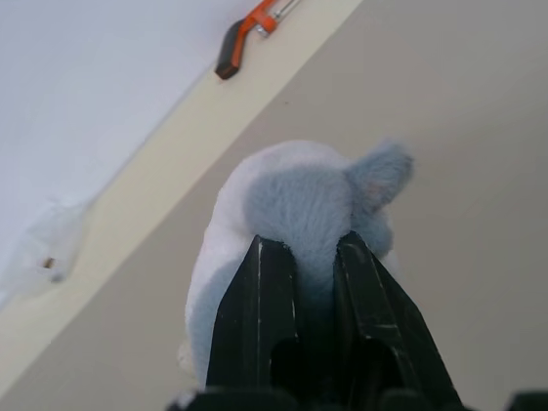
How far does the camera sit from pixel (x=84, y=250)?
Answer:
~50.6 cm.
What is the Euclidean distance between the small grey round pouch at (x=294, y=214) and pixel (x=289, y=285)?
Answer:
~1.9 cm.
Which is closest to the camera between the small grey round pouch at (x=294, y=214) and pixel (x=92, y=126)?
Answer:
The small grey round pouch at (x=294, y=214).
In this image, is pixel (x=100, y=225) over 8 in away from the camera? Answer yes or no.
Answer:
Yes.
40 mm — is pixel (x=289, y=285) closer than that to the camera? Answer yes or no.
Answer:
No.
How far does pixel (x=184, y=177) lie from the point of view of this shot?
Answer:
~42.6 cm.
